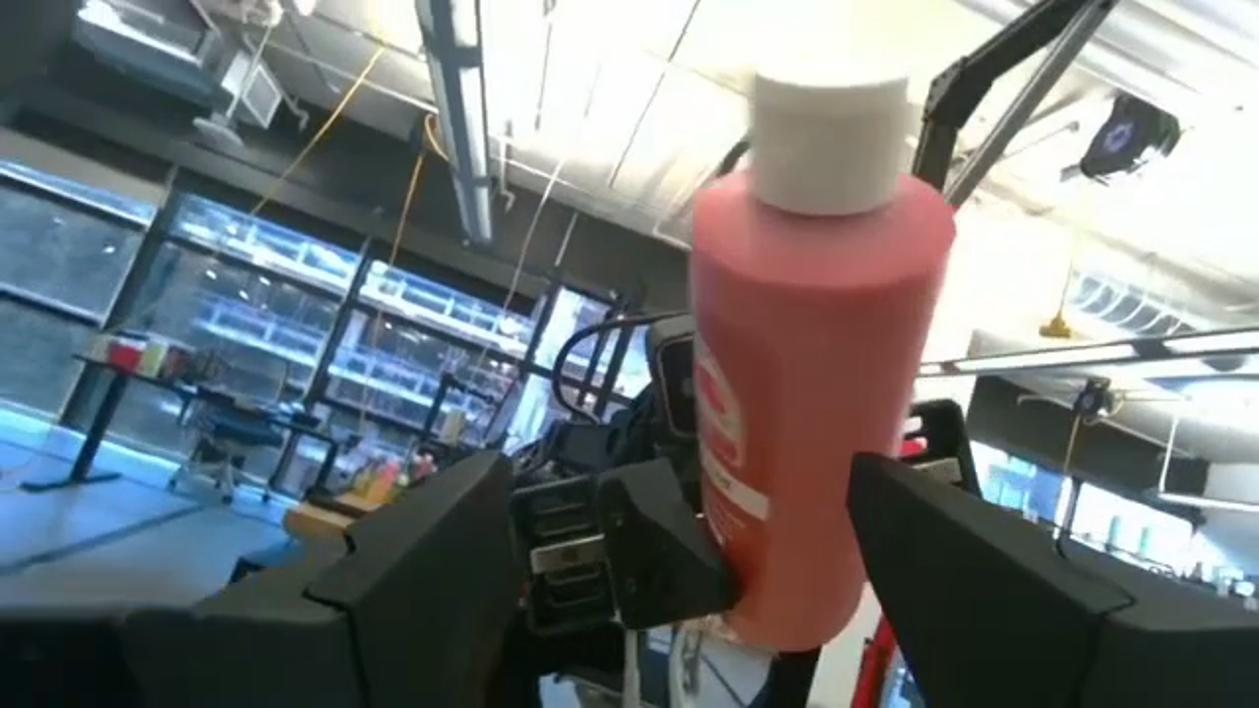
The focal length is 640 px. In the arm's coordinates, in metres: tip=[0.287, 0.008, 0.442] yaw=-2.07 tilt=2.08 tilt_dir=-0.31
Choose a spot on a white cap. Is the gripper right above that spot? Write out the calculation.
White cap: at (833, 81)
Going straight down, the gripper lands at: (692, 471)
Offset right in the picture ≈ 0.001 m
Offset up in the picture ≈ -0.025 m, ignoring height (the point only appears above the landing spot because of the viewpoint)
Picture right, in the arm's axes = (cos(yaw), sin(yaw)) = (cos(-2.07), sin(-2.07)) = (-0.479, -0.878)
Picture up, in the arm's axes = (-sin(yaw), cos(yaw)) = (0.878, -0.479)
Move = offset right × picture right + offset up × picture up = 0.001 × (-0.479, -0.878) + (-0.025) × (0.878, -0.479) = (-0.022, 0.011) m
New position = tip + move = (0.287, 0.008) + (-0.022, 0.011) = (0.265, 0.019) m
Length of the move = √((-0.022)² + 0.011²) = 0.025 m
Lined up (within 0.02 m)? 0.025 ≥ 0.02, so no
